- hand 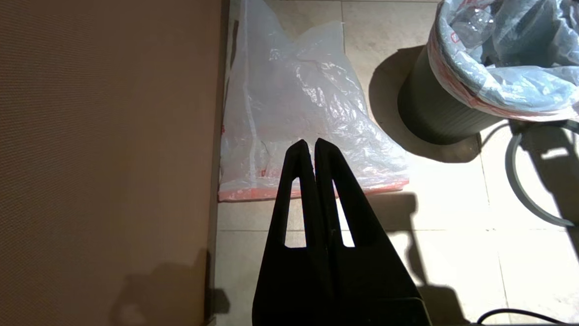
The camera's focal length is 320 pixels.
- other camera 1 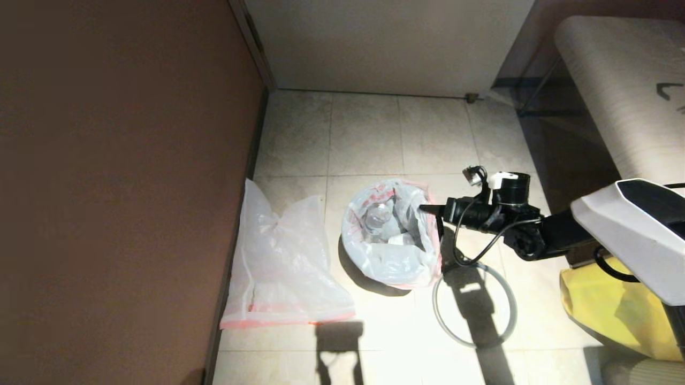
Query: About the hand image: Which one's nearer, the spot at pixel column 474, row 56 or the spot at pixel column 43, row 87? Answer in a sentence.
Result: The spot at pixel column 43, row 87 sits closer.
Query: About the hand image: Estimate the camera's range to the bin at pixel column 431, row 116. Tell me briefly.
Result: Somewhere near 26.6 inches.
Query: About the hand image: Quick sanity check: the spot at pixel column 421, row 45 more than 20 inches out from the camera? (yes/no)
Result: yes
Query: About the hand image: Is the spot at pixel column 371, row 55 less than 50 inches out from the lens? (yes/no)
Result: yes
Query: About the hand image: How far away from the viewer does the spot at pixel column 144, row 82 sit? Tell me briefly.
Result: Close to 13.4 inches.
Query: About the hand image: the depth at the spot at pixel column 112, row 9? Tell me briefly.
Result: 11.1 inches, roughly.
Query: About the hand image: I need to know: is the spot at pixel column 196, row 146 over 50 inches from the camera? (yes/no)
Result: no
